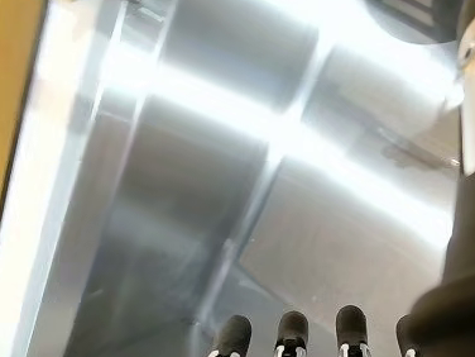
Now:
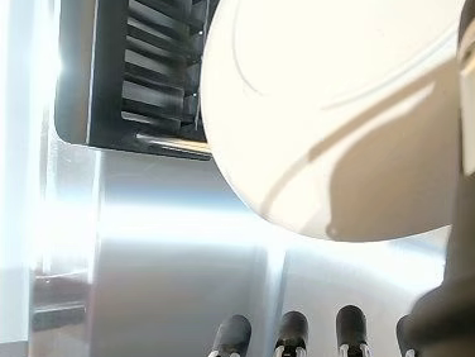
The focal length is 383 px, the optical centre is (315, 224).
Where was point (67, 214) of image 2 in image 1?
out of view
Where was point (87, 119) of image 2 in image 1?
out of view
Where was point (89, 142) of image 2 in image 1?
out of view
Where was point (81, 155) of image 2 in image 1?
out of view
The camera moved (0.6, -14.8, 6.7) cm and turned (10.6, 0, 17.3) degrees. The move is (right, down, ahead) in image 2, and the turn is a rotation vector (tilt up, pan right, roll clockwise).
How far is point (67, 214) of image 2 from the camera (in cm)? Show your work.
Match in image 1: out of view, so can't triangulate
Depth ≈ 23.4 cm
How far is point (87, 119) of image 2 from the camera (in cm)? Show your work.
Match in image 1: out of view, so can't triangulate
Depth ≈ 21.4 cm
